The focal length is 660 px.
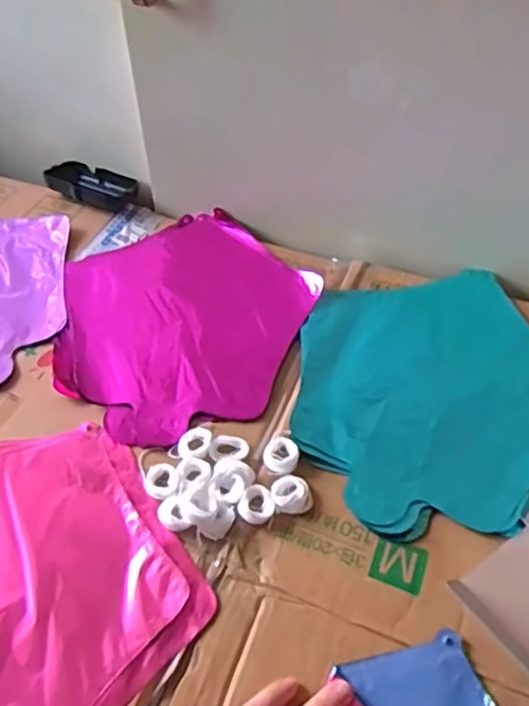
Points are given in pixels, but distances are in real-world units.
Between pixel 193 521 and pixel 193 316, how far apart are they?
213 mm

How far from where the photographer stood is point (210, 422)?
531mm

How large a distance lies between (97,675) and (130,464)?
0.490 feet

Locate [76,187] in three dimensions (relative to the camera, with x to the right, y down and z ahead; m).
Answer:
(-0.213, -0.186, 0.713)

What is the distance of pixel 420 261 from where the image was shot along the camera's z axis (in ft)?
2.269

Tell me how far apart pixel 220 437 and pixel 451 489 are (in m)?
0.171

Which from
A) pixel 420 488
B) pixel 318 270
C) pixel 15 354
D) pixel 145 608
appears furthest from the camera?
pixel 318 270

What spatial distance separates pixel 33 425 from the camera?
0.528 m

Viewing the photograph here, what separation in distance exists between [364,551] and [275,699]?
0.376ft

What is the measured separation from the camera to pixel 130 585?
44.5cm

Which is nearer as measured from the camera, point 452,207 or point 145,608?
point 145,608

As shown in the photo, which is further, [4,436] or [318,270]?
[318,270]

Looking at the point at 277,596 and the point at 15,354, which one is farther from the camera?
the point at 15,354

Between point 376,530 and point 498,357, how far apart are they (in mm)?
199

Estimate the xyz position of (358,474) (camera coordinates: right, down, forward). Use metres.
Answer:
(0.066, 0.089, 0.499)

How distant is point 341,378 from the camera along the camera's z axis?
22.05 inches

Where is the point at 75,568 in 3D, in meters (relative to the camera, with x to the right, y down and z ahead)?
(-0.133, 0.151, 0.452)

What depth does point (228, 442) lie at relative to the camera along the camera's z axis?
0.514m

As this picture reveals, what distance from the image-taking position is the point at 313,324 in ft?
1.960

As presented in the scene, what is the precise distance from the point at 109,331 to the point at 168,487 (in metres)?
0.176

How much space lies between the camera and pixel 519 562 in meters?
0.465

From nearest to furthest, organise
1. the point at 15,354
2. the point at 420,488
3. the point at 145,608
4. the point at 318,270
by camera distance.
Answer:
the point at 145,608 → the point at 420,488 → the point at 15,354 → the point at 318,270

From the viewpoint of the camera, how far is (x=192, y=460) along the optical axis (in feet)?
1.647
